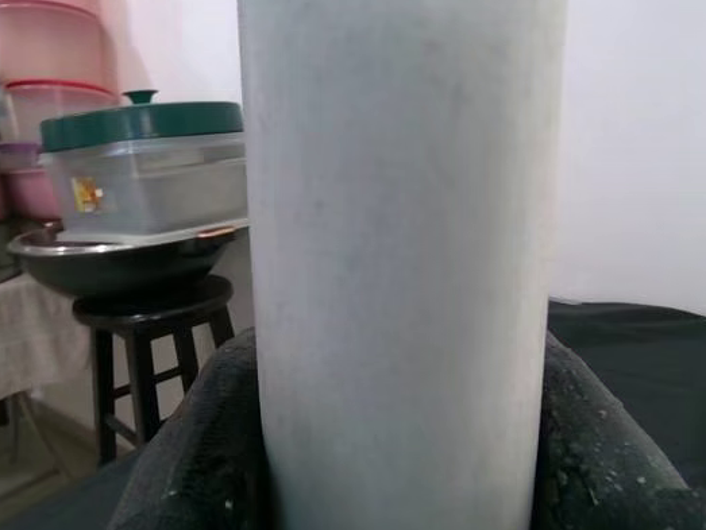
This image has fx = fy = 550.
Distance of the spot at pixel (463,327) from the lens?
roughly 2.2 inches
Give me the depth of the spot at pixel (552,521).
roughly 2.4 inches
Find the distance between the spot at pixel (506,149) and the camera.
roughly 2.2 inches
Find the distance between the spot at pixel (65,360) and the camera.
roughly 38.8 inches
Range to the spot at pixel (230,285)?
roughly 36.9 inches
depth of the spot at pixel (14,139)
roughly 37.8 inches
